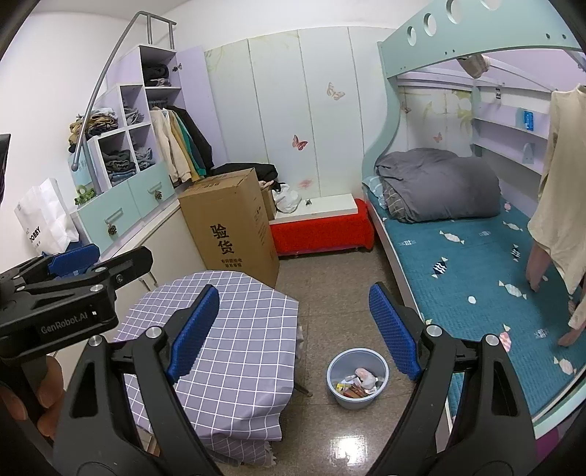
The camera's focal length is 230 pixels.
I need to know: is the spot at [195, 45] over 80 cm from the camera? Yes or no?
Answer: Yes.
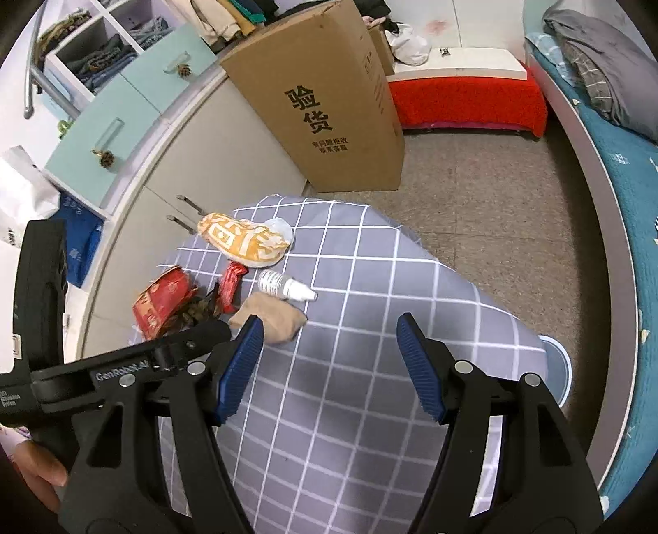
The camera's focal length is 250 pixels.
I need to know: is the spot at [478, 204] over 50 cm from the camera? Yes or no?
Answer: Yes.
